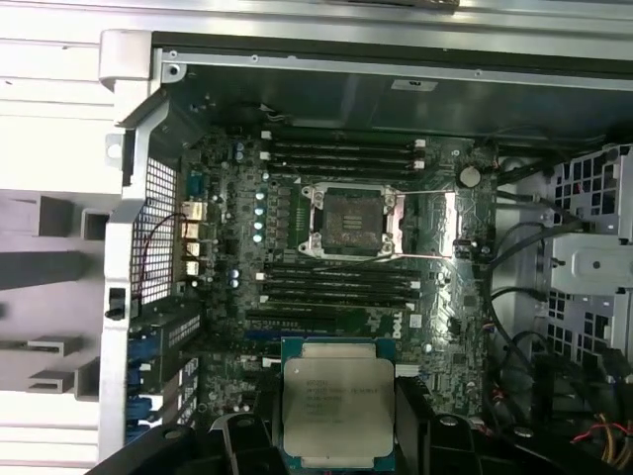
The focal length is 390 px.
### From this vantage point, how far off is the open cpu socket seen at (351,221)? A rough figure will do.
0.39 m.

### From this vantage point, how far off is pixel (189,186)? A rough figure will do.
0.38 m.

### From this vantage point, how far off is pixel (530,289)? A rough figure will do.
0.40 m.

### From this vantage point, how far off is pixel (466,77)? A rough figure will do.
0.24 m.

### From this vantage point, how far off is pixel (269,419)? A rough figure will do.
0.12 m.

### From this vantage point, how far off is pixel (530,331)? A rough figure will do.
0.38 m.

